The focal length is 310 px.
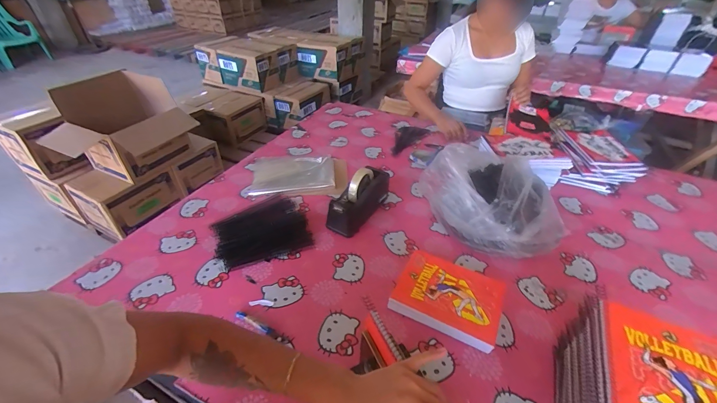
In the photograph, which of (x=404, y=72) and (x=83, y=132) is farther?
(x=404, y=72)

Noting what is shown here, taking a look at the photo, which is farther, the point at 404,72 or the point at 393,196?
the point at 404,72

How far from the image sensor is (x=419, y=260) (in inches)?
27.56

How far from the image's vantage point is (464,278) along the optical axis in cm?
66.9

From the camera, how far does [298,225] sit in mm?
787

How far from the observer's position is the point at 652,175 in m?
1.06

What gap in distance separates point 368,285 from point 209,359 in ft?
1.23

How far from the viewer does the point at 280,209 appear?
883mm

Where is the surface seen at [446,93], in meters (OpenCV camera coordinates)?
(0.394, -0.484, 1.400)

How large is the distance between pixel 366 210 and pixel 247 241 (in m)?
0.31

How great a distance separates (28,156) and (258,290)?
211.3cm

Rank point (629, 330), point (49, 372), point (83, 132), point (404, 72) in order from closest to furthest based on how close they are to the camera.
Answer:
1. point (49, 372)
2. point (629, 330)
3. point (83, 132)
4. point (404, 72)

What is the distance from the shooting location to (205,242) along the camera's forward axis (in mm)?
775

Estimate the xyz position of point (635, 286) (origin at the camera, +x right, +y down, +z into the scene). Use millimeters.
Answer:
(632, 193, 711)

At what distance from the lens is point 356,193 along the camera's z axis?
0.82m

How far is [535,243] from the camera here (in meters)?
0.69

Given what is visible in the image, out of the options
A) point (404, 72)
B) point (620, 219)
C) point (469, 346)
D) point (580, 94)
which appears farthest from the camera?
point (404, 72)

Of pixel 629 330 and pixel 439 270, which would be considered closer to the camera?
pixel 629 330

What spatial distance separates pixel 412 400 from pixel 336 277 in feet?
1.27

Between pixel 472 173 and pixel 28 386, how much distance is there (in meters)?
0.83

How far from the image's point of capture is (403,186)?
3.314 feet

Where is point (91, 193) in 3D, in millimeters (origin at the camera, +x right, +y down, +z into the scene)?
(-1638, -49, 1916)

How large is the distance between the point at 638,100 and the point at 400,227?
6.473 ft
